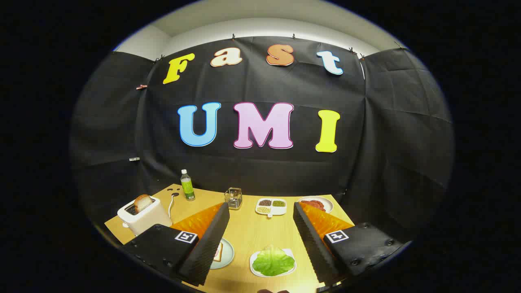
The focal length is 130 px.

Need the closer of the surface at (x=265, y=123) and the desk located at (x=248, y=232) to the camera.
The desk located at (x=248, y=232) is nearer the lens.
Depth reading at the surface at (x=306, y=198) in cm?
Looks like 68.1 cm.
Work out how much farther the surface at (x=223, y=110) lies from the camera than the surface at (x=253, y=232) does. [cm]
It's 31.8 cm deeper.
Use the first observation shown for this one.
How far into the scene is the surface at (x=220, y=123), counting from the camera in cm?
Close to 77.8 cm.
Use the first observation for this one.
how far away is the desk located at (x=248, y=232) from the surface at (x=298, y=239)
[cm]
Looks like 20.1 cm.
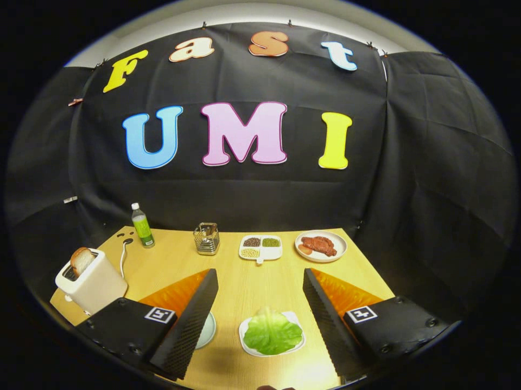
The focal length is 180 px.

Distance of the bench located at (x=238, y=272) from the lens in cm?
The camera is 51.3 cm from the bench located at (x=238, y=272).
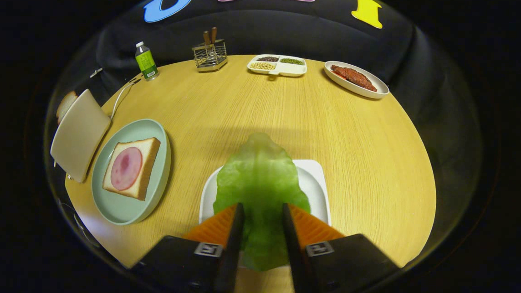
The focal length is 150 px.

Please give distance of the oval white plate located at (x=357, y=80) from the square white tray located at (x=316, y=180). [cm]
Roughly 33.6 cm in a straight line.
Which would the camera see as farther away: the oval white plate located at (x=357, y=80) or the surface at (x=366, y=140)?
The oval white plate located at (x=357, y=80).
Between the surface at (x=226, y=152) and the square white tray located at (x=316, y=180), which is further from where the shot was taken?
The surface at (x=226, y=152) is the farther one.
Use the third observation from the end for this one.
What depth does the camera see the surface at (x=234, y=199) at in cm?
I'd say 63.1 cm.
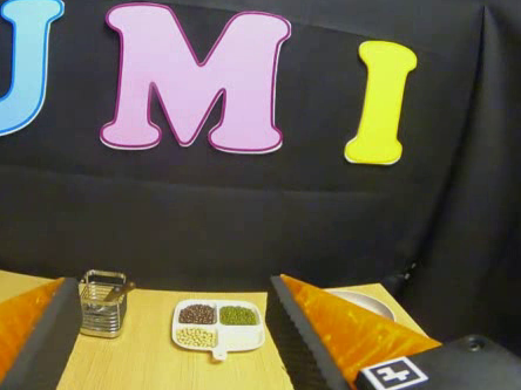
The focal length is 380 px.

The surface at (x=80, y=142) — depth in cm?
Maybe 67.1 cm.
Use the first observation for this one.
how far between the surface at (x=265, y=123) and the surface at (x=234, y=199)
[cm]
Best guess: 52.1 cm.
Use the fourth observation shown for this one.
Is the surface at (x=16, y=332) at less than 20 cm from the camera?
Yes.
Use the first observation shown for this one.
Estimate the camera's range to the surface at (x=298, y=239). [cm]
Around 38.6 cm.
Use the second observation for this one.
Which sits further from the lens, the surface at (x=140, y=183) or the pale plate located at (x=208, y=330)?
That would be the surface at (x=140, y=183).
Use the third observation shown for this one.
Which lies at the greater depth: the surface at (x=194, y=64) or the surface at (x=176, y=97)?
The farther one is the surface at (x=194, y=64).
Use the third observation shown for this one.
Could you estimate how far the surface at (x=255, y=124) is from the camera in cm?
I'd say 22.8 cm.
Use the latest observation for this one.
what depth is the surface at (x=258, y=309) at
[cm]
70.0 cm from the camera.
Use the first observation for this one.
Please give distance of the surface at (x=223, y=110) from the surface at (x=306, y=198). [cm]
Just about 76.7 cm.
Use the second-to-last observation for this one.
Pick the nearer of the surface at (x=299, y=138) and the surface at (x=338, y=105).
The surface at (x=299, y=138), by the look of it.
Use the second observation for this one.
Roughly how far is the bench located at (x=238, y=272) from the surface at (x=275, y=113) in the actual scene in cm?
Best guess: 70.5 cm.
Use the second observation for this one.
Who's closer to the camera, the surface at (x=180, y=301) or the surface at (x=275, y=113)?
The nearer one is the surface at (x=180, y=301).
